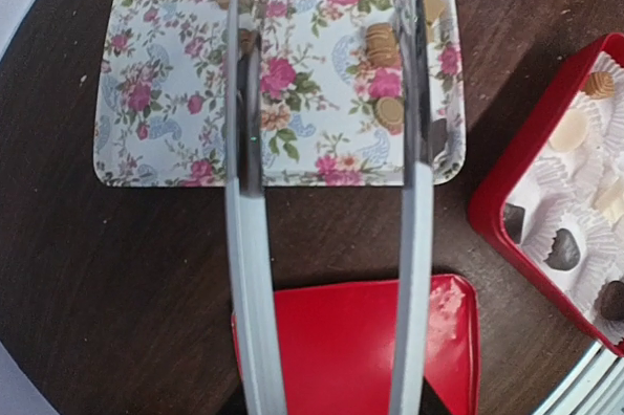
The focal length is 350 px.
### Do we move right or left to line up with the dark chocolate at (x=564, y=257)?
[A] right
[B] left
[A] right

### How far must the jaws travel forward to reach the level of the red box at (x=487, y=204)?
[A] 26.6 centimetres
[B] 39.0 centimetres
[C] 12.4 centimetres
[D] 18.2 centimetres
[C] 12.4 centimetres

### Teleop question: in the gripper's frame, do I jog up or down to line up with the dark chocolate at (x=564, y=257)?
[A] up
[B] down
[B] down

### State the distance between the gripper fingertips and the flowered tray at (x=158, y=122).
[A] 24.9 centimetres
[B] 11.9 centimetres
[A] 24.9 centimetres

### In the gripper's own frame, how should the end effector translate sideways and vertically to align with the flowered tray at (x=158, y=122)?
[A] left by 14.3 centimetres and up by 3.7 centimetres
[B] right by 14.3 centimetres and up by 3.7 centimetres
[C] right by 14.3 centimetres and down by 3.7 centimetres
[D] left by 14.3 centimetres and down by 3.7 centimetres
[A] left by 14.3 centimetres and up by 3.7 centimetres

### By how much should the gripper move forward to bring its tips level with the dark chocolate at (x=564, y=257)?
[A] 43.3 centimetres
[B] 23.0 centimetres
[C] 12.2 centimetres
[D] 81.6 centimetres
[C] 12.2 centimetres

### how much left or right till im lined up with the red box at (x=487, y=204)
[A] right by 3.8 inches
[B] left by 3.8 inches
[A] right by 3.8 inches

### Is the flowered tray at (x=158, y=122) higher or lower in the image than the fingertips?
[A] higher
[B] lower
[A] higher

